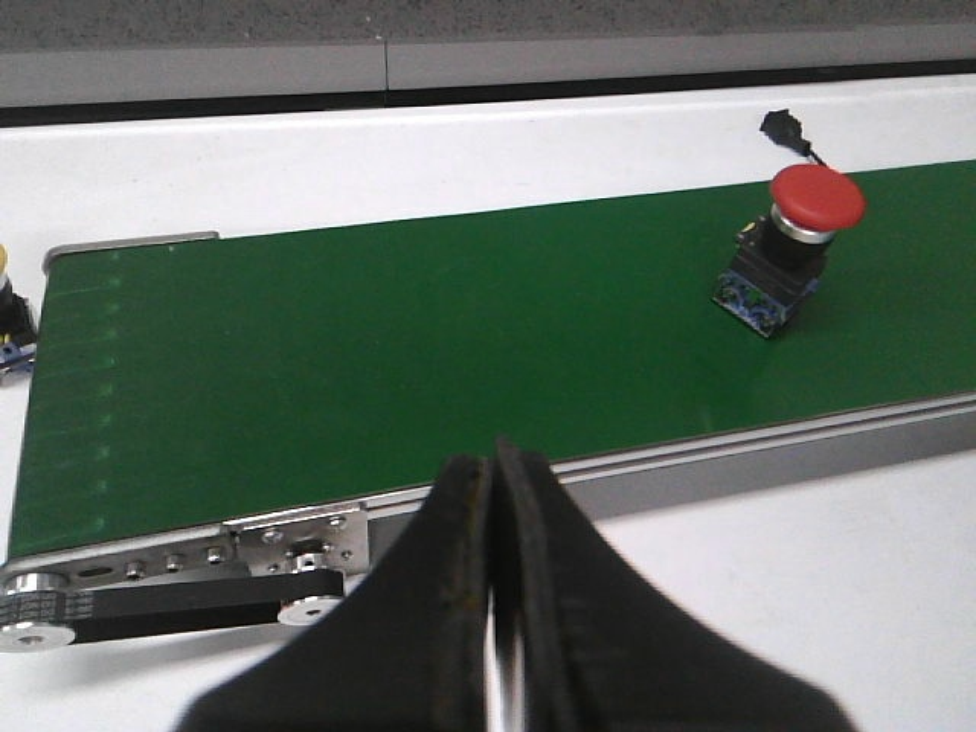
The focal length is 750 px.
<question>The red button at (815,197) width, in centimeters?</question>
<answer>3.6</answer>
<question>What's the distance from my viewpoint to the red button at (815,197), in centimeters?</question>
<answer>30.3</answer>
